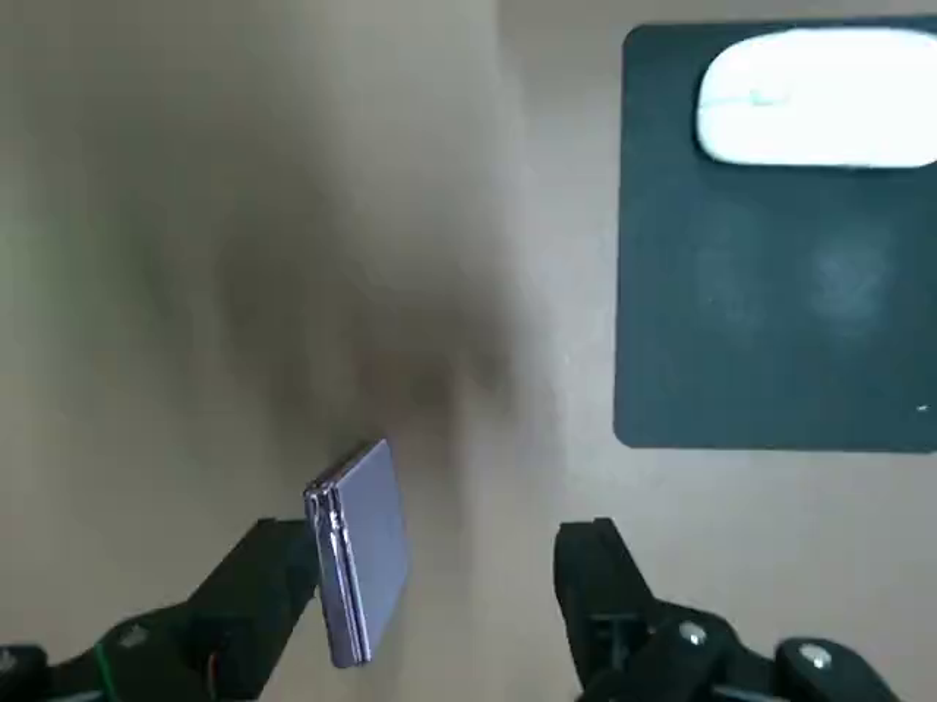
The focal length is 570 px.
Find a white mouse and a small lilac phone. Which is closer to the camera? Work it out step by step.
White mouse: at (813, 106), depth ≈ 25.0 cm
Small lilac phone: at (355, 549), depth ≈ 21.9 cm
Compare the depths: 21.9 < 25.0
Answer: small lilac phone
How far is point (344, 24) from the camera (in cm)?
28.7
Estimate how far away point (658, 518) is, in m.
0.295
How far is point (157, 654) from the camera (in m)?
0.086
